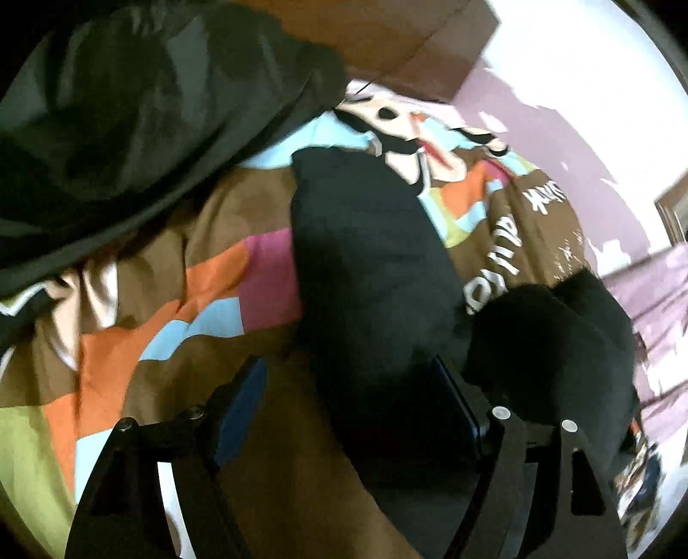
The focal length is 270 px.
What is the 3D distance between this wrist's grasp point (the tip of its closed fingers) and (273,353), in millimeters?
38

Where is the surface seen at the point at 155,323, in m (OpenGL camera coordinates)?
(-0.098, -0.017, -0.109)

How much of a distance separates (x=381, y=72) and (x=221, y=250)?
2.069ft

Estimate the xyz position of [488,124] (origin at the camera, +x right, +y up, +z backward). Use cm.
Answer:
(42.7, 49.4, -58.8)

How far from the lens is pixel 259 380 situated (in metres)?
0.10

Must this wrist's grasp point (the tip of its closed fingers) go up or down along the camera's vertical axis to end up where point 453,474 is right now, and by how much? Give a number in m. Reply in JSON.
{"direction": "down", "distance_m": 0.048}

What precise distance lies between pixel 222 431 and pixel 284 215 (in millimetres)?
144

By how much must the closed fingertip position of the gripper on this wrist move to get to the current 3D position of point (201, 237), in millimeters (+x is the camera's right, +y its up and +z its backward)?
(-90, 68, -15)

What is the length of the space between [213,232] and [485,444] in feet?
0.57

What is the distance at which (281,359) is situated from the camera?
0.14 metres

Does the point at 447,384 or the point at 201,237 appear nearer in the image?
the point at 447,384

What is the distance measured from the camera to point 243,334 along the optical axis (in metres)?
0.13

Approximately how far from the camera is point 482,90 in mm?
724

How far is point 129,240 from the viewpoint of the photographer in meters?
0.11

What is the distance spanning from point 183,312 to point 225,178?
10.0 centimetres

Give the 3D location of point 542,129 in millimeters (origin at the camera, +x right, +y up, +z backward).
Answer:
(733, 599, -639)

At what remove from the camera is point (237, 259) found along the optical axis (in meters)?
0.15

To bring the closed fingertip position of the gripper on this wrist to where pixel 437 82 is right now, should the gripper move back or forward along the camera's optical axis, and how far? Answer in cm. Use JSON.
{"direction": "forward", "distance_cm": 47.8}

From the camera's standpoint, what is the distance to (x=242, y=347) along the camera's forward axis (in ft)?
0.41

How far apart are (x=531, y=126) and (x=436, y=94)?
40.0 cm

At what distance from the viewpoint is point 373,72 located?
1.535 feet

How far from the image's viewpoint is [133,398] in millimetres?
84

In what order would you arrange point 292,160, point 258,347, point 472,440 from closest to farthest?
point 472,440 < point 258,347 < point 292,160

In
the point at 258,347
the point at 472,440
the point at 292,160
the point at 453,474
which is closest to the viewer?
the point at 472,440

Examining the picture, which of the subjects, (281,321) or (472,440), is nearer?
(472,440)

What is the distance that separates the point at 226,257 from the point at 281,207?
0.06 meters

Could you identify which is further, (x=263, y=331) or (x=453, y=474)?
(x=263, y=331)
